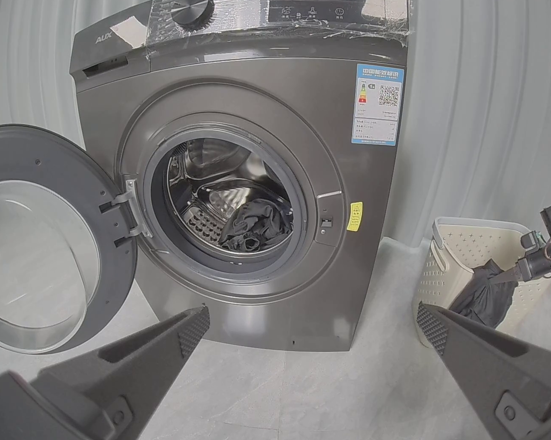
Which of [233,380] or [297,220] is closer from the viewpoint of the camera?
[297,220]

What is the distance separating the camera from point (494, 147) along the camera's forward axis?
65.5 centimetres

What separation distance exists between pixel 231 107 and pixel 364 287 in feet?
1.370

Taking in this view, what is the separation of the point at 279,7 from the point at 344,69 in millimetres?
118

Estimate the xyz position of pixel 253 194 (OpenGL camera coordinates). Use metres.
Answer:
(-0.068, 0.078, -0.693)

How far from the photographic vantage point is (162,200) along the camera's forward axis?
1.513ft

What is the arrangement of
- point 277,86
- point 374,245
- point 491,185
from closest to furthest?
point 277,86 → point 374,245 → point 491,185

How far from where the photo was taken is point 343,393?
50.0 cm

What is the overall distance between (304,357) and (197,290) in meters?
0.370

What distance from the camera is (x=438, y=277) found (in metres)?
0.500

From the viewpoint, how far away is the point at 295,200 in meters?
0.354

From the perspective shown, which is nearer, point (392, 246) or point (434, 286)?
point (434, 286)

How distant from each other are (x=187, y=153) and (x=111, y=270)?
41.3 centimetres

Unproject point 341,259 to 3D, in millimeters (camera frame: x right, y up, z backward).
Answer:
(121, -76, -399)

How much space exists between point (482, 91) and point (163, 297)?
4.367 feet

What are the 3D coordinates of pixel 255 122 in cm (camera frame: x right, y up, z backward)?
(-3.2, 14.2, -30.6)

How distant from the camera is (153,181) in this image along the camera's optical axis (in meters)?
0.401

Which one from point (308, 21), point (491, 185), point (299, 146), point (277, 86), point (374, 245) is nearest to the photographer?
point (308, 21)

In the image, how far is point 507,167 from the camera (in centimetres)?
68.7

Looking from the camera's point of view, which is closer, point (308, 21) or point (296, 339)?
point (308, 21)

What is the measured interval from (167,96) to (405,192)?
0.973 metres

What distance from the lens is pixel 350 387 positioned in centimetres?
51.0

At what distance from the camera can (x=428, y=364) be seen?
50.7cm
